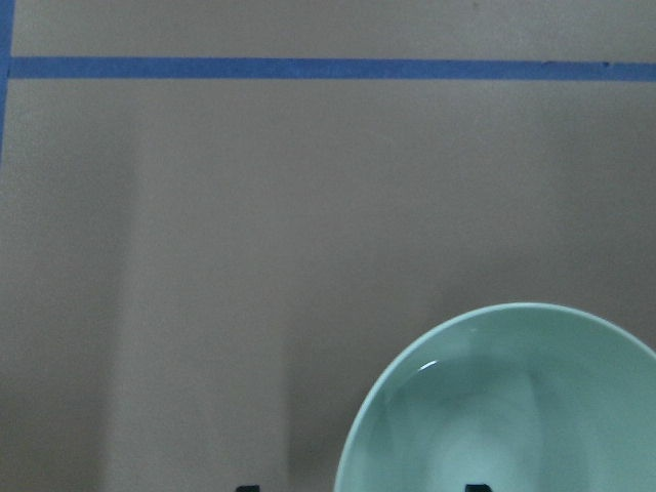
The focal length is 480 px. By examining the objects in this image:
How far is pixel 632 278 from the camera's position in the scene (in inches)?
7.79

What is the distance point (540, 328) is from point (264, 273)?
0.102m

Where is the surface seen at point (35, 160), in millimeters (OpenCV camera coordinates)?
(-112, -34, 182)

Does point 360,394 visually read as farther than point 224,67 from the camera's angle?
No

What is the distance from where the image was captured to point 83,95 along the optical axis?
0.189 metres

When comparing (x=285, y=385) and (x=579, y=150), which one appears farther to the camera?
(x=579, y=150)

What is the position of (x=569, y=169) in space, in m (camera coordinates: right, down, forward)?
(0.104, -0.034, 0.205)

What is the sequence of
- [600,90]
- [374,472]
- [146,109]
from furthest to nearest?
1. [600,90]
2. [146,109]
3. [374,472]

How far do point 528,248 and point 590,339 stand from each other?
4.5cm

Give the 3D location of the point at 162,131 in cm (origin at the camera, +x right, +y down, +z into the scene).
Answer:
(-6.6, -4.6, 18.9)

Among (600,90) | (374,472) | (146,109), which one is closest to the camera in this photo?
(374,472)

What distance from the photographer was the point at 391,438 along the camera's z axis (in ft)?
0.568

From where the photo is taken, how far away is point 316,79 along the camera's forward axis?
0.658 feet

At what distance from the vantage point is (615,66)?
0.218 metres

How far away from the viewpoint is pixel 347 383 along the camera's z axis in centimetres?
17.7

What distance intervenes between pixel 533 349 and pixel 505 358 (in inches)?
0.41

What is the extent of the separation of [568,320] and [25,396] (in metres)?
0.189

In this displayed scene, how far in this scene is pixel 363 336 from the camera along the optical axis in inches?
7.14

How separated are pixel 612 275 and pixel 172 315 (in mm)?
177

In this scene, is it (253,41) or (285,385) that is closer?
(285,385)

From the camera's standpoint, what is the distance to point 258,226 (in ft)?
0.609

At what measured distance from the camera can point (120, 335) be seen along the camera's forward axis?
0.172 m

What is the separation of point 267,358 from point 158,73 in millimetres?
122
